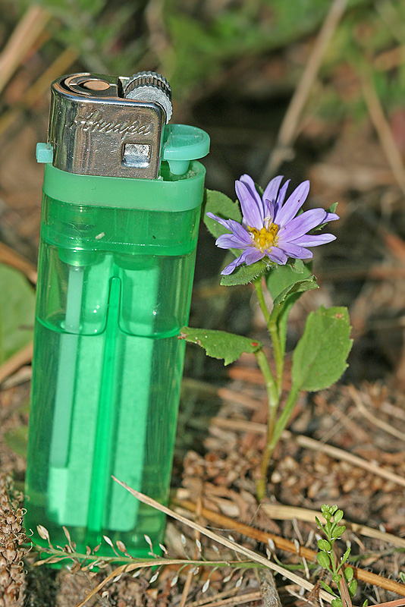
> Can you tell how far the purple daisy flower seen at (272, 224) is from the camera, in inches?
Roughly 6.6in
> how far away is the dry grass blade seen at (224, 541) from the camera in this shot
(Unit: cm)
Roughly 17.4cm
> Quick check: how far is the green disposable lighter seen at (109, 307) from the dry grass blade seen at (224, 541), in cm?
Roughly 4.4cm
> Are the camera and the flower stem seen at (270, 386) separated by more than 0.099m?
Yes
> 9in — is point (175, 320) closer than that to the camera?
Yes
